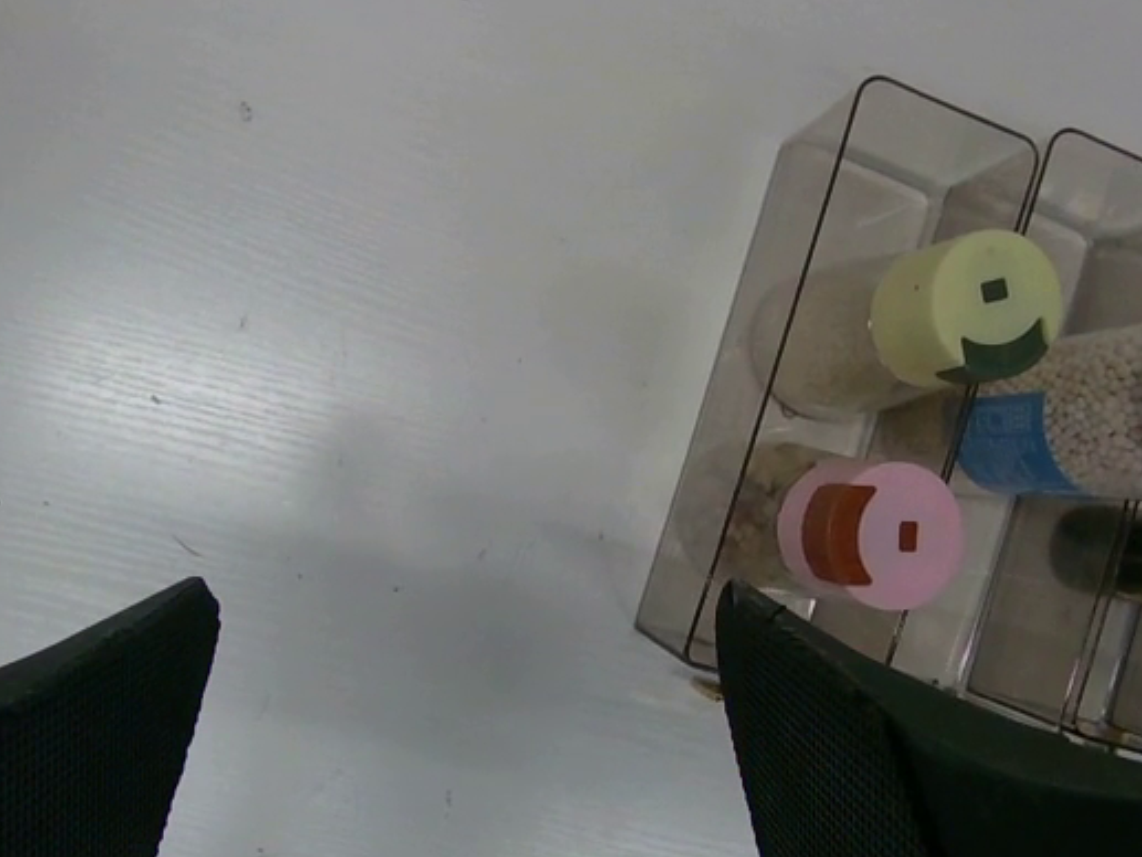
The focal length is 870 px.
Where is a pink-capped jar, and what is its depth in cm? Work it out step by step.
Location: (869, 535)
Edges: (736, 507), (964, 549)
Apparent span = sqrt((964 - 736)**2 + (549 - 507)**2) = 232 px
Real span ~ 7.6 cm
Distance = focal length * real span / apparent span = 870 * 7.6 / 232 = 28.5 cm
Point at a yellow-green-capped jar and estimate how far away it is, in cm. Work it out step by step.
Location: (964, 312)
Edges: (948, 242), (983, 384)
Apparent span = sqrt((983 - 948)**2 + (384 - 242)**2) = 146 px
Real span ~ 4.6 cm
Distance = focal length * real span / apparent span = 870 * 4.6 / 146 = 27.4 cm
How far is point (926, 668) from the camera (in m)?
0.393
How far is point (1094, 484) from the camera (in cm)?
28.7
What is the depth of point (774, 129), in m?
0.369
